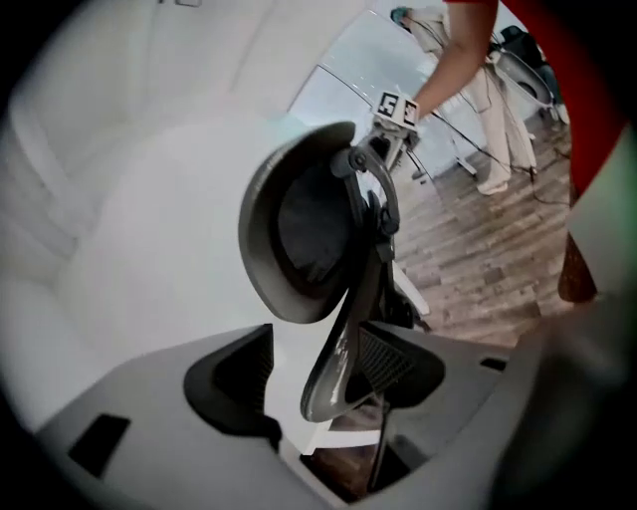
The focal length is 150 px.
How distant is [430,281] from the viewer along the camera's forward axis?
41.76 inches

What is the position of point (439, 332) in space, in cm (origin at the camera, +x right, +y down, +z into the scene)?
(79.3, 51.1, 76.1)

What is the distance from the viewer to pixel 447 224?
1215 millimetres

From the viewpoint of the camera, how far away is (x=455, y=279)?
0.875 m

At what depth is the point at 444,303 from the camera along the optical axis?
850 mm

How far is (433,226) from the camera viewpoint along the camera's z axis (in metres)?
1.369

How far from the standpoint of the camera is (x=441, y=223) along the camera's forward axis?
1.290m

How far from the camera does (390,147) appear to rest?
295 mm

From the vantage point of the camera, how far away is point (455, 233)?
108.0 centimetres
